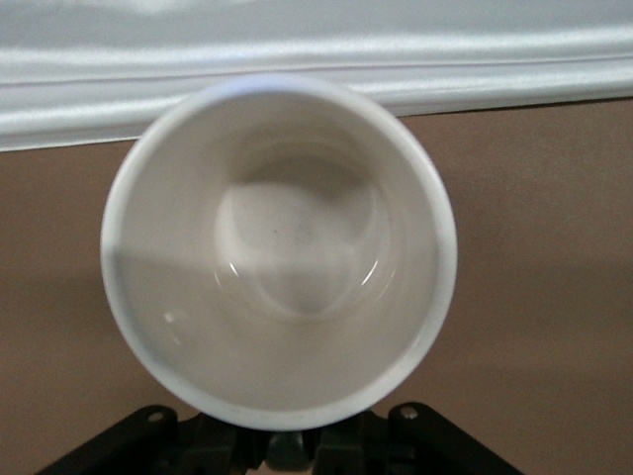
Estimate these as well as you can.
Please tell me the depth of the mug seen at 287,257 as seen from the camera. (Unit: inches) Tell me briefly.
From the lens, the mug seen at 287,257 is about 7.3 in away.

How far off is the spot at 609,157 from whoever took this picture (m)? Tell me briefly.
From the viewpoint of this photo, the spot at 609,157 is 0.176 m away.

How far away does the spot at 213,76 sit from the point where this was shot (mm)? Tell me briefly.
Along the camera's viewing axis, the spot at 213,76 is 179 mm out.

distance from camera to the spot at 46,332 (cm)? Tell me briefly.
The camera is separated from the spot at 46,332 by 19.8 cm.

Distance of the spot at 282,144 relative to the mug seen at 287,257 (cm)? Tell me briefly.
The distance separating the mug seen at 287,257 and the spot at 282,144 is roughly 5.4 cm.

